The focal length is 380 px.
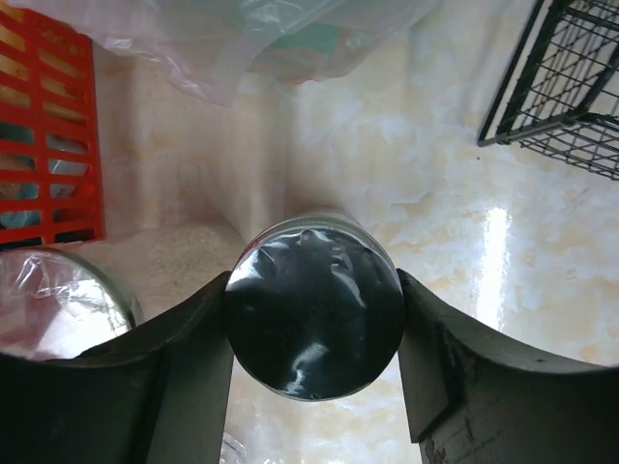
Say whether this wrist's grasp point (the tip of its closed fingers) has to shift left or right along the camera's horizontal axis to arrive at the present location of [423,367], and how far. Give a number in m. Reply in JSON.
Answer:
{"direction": "right", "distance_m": 0.029}

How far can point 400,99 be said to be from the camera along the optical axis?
0.249m

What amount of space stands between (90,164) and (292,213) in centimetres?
14.3

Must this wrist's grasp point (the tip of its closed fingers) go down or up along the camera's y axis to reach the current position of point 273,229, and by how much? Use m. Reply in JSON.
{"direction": "up", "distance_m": 0.020}

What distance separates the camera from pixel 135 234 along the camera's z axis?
0.199 meters

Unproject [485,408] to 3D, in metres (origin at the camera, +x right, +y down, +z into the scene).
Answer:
(0.030, 0.031, 0.066)

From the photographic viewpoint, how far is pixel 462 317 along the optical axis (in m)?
0.097

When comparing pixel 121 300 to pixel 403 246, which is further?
pixel 403 246

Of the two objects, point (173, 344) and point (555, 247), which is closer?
point (173, 344)

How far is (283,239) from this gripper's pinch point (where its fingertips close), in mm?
41

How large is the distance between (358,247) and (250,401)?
0.720ft

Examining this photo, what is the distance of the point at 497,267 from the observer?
0.839 ft

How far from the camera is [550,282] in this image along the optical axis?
9.98 inches

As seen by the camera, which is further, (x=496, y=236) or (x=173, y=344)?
(x=496, y=236)

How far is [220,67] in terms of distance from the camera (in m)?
0.120

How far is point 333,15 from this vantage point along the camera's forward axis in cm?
12.9

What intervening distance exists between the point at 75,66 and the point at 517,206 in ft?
1.000

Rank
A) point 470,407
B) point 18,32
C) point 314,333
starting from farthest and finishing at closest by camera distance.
point 18,32, point 314,333, point 470,407

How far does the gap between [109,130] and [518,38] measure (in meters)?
0.284

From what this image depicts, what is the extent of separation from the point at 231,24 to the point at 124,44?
1.26 inches

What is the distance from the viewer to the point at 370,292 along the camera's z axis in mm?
114

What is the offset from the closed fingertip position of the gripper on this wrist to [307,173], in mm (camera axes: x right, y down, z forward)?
(-6, -60, 112)

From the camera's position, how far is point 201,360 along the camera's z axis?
98 mm

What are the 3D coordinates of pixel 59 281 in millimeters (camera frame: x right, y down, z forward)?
(-80, 15, 118)

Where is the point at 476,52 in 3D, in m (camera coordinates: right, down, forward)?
(0.104, -0.116, 0.241)

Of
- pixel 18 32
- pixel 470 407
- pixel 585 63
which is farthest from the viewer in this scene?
pixel 585 63

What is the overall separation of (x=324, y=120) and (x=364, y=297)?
0.171m
